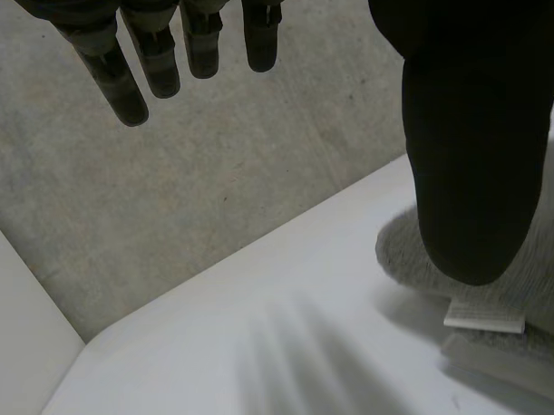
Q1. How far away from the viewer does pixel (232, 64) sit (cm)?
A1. Roughly 63.8 cm.

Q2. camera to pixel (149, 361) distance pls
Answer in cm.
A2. Roughly 43.8 cm.

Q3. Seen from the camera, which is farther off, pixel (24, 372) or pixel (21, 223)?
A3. Pixel (21, 223).

